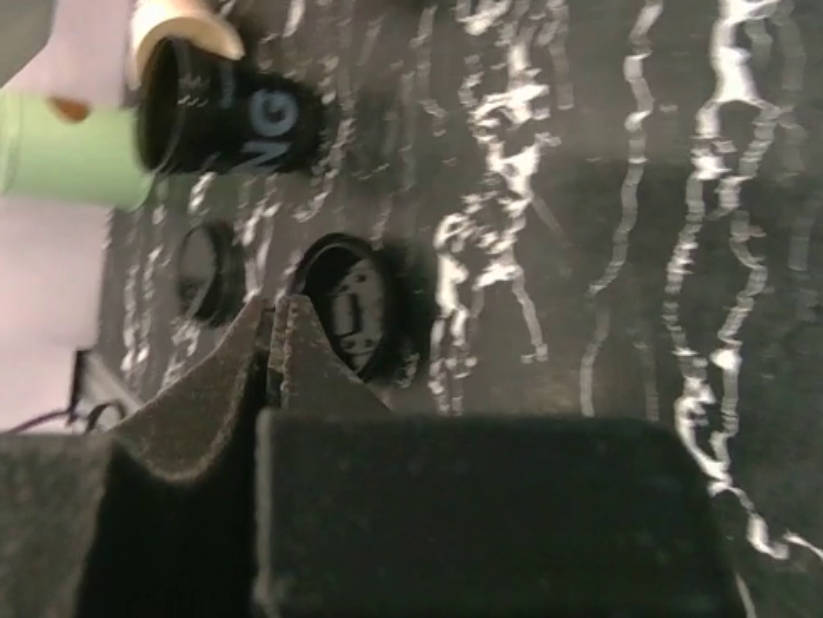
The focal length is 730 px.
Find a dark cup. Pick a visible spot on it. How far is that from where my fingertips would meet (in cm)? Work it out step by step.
Where the fingertips would meet: at (275, 310), depth ≈ 14.9 cm
Dark cup: at (231, 117), depth ≈ 43.1 cm
Forward = object depth - fingertip depth = 43.1 - 14.9 = 28.2 cm
Right of the fingertips ≈ -4.1 cm
Down from the fingertips ≈ -8.1 cm
Distance = √(forward² + right² + down²) = √(28.2² + (-4.1)² + (-8.1)²) = 29.6 cm
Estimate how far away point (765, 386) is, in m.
0.241
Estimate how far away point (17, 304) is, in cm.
84.3
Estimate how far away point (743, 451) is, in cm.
24.5
